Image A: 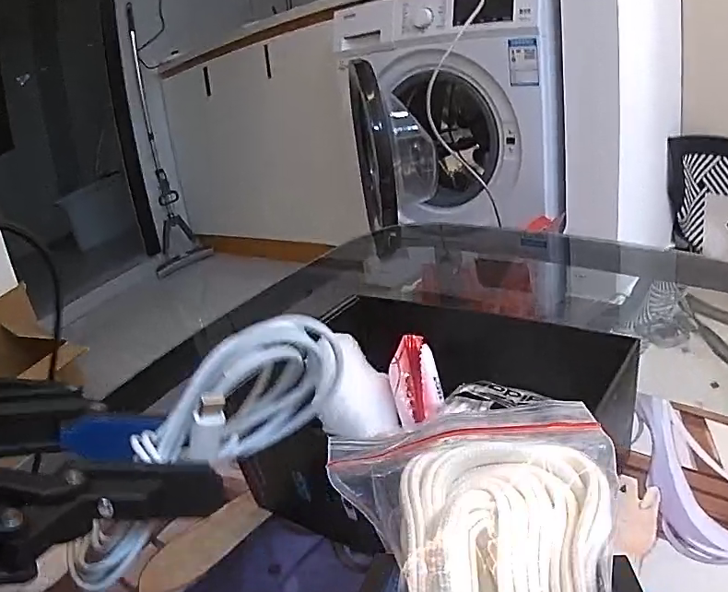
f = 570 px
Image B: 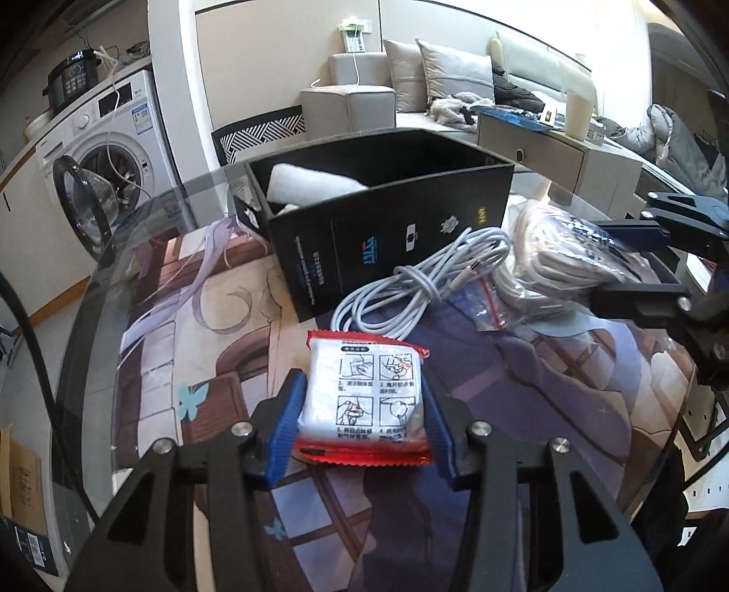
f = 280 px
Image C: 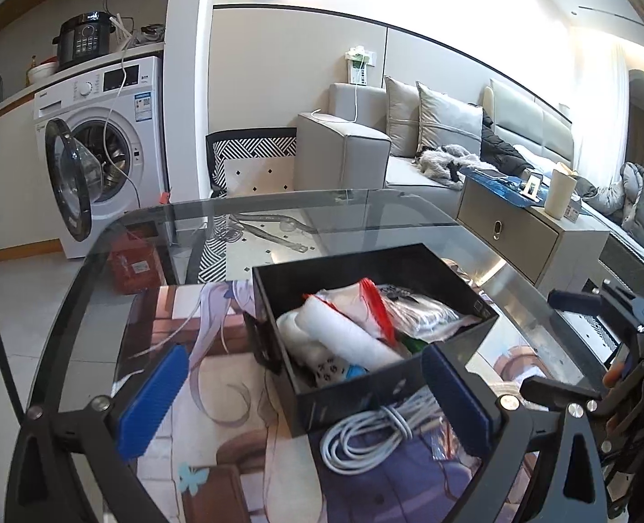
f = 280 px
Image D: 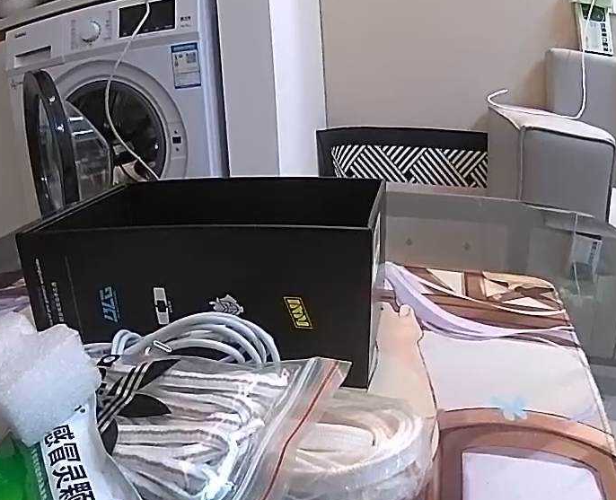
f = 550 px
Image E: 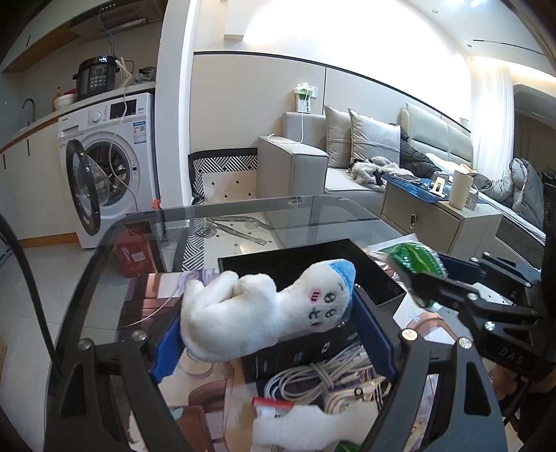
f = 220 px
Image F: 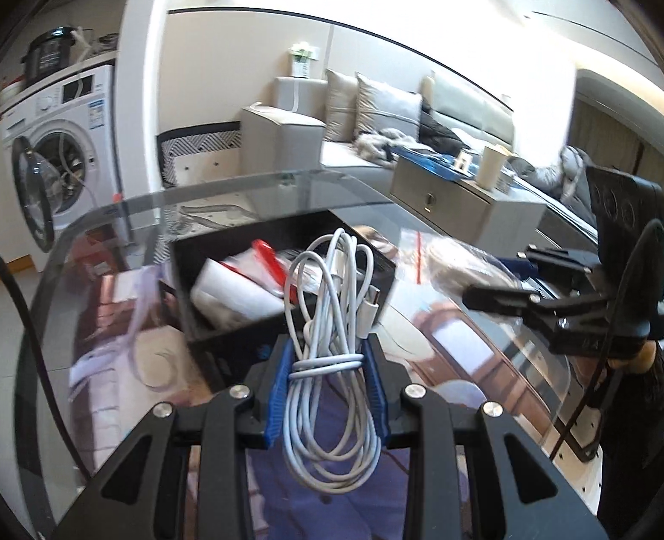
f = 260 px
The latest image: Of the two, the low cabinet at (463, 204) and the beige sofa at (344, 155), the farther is the beige sofa.
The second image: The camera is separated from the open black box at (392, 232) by 0.16 m.
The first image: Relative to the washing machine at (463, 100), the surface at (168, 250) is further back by 1.20 m.
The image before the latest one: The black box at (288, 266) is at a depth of 0.27 m.
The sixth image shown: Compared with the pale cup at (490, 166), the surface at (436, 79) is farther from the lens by 0.95 m.
